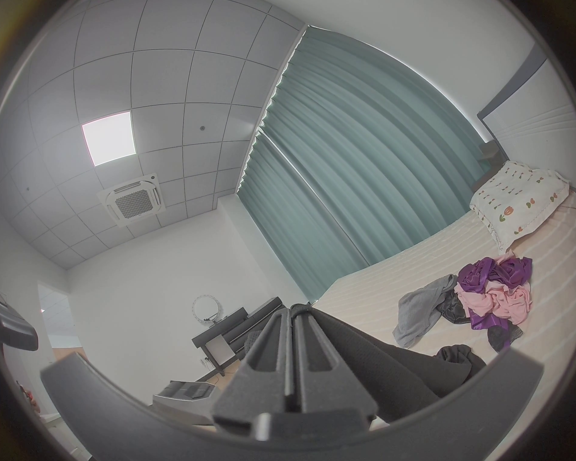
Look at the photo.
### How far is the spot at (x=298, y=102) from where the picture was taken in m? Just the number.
1.61

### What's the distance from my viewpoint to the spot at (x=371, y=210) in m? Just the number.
1.55

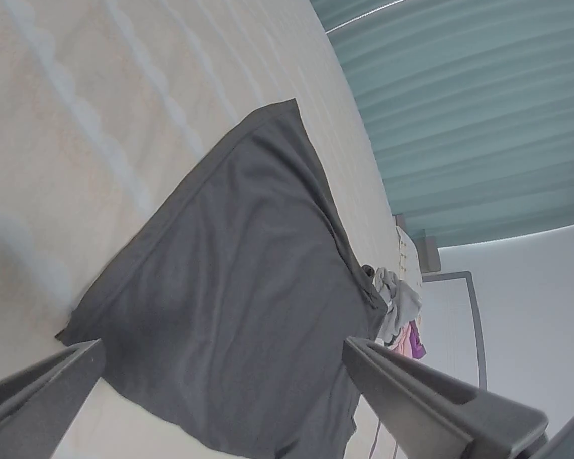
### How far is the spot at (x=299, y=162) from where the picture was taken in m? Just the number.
0.36

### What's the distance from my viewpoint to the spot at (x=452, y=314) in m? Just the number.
1.49

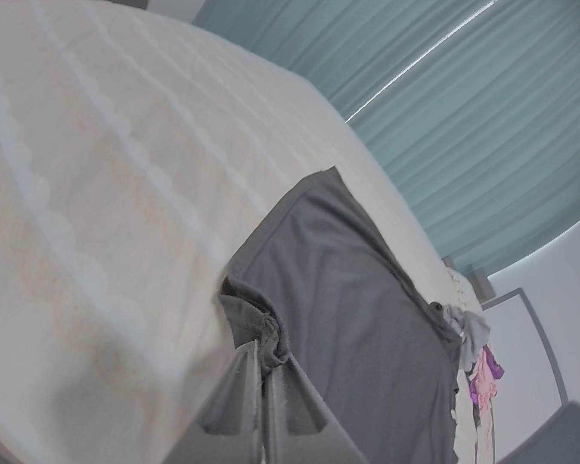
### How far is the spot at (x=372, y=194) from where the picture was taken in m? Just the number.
0.59

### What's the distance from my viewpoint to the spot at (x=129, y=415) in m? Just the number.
0.07

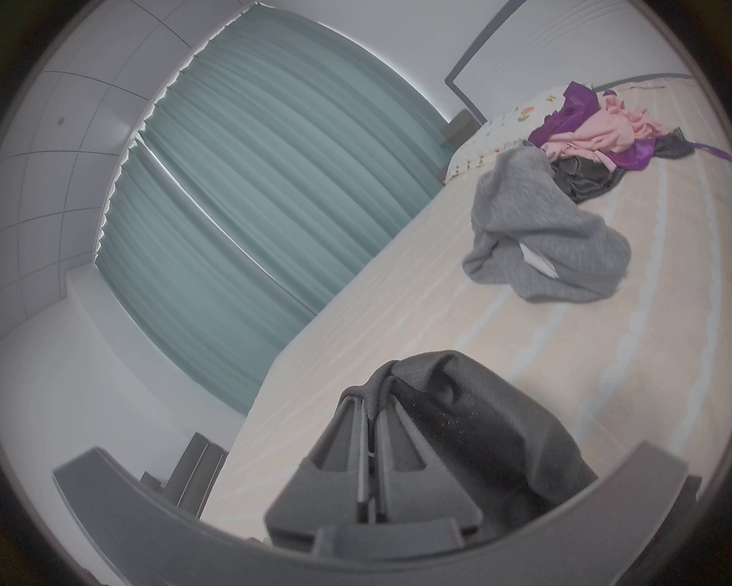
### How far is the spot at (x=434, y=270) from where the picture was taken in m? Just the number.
0.41

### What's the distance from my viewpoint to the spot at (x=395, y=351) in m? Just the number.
0.32

